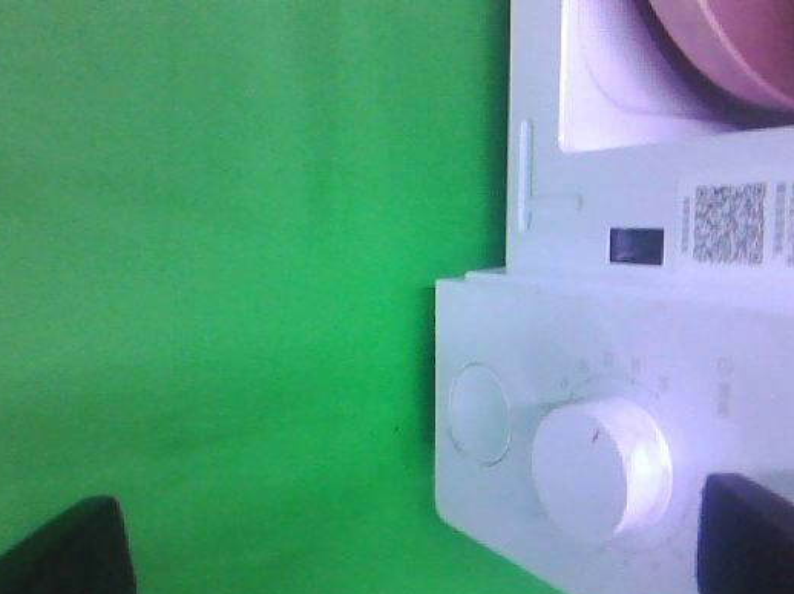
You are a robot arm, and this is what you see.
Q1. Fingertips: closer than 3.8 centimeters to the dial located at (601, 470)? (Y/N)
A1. N

